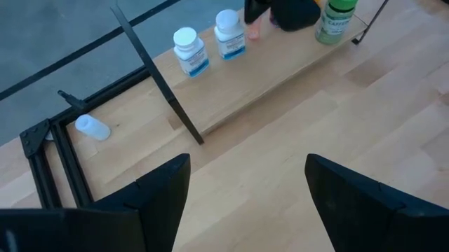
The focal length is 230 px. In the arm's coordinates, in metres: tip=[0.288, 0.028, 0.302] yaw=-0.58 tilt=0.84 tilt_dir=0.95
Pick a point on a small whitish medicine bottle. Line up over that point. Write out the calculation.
Small whitish medicine bottle: at (189, 49)
Spot straight below the gripper: (226, 225)
Offset right in the image ≈ -0.064 m
Offset up in the image ≈ 0.256 m
Image right, in the arm's axes = (cos(yaw), sin(yaw)) = (cos(-0.58), sin(-0.58)) = (0.836, -0.548)
Image up, in the arm's axes = (-sin(yaw), cos(yaw)) = (0.548, 0.836)
Move = offset right × image right + offset up × image up = -0.064 × (0.836, -0.548) + 0.256 × (0.548, 0.836) = (0.087, 0.249) m
Goal = tip + move = (0.288, 0.028) + (0.087, 0.249) = (0.375, 0.277) m
Distance to move = √(0.087² + 0.249²) = 0.264 m
Already lined up (within 0.02 m)? 0.264 ≥ 0.02, so no
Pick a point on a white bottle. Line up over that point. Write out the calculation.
White bottle: at (88, 124)
Spot straight below the gripper: (226, 225)
Offset right in the image ≈ -0.253 m
Offset up in the image ≈ 0.165 m
Image right, in the arm's axes = (cos(yaw), sin(yaw)) = (cos(-0.58), sin(-0.58)) = (0.836, -0.548)
Image up, in the arm's axes = (-sin(yaw), cos(yaw)) = (0.548, 0.836)
Move = offset right × image right + offset up × image up = -0.253 × (0.836, -0.548) + 0.165 × (0.548, 0.836) = (-0.121, 0.277) m
Goal = tip + move = (0.288, 0.028) + (-0.121, 0.277) = (0.167, 0.305) m
Distance to move = √((-0.121)² + 0.277²) = 0.302 m
Already lined up (within 0.02 m)? 0.302 ≥ 0.02, so no
